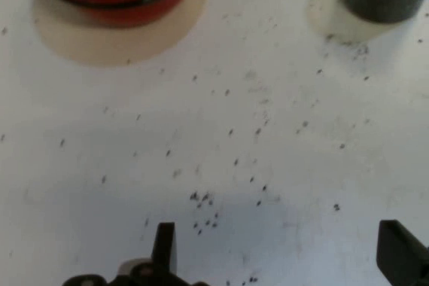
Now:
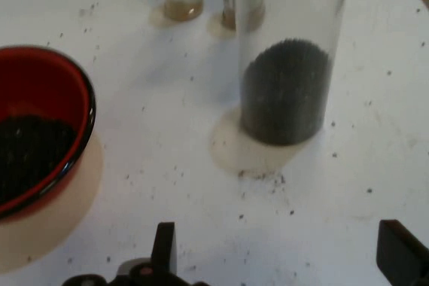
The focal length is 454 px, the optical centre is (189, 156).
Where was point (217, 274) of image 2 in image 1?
[286, 111]
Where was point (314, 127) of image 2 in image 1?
[409, 11]
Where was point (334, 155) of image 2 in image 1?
[420, 41]
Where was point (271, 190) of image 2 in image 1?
[353, 57]
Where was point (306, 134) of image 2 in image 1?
[401, 15]
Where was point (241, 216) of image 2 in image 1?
[319, 71]
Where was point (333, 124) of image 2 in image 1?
[426, 15]
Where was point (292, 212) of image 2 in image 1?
[367, 78]
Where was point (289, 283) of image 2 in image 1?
[346, 131]
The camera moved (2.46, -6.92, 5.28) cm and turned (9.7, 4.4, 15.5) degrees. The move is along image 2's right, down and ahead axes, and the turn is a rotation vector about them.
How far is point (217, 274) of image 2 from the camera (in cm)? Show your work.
In image 1: (286, 111)
Lens distortion: small
Without the rotation = (286, 111) rotated by (-9.7, -4.4, -15.5) degrees = (245, 168)
Disparity in y = 168 - 274 = -106 px
Pixels from centre = 168 - 156 = 12 px
Depth = (focal length * move down - pixels from centre * move ahead) / disparity = (454 * (-6.92) - 12 * 5.28) / (-106) = (-3141.68 - 63.36) / (-106) = -3205.04 / (-106) = 30.2 cm
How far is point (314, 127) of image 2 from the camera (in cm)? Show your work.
In image 1: (409, 11)
Lens distortion: small
Without the rotation = (409, 11) rotated by (-9.7, -4.4, -15.5) degrees = (326, 50)
Disparity in y = 50 - 127 = -77 px
Pixels from centre = 50 - 156 = -106 px
Depth = (focal length * move down - pixels from centre * move ahead) / disparity = (454 * (-6.92) - (-106) * 5.28) / (-77) = (-3141.68 - (-559.68)) / (-77) = -2582 / (-77) = 33.5 cm
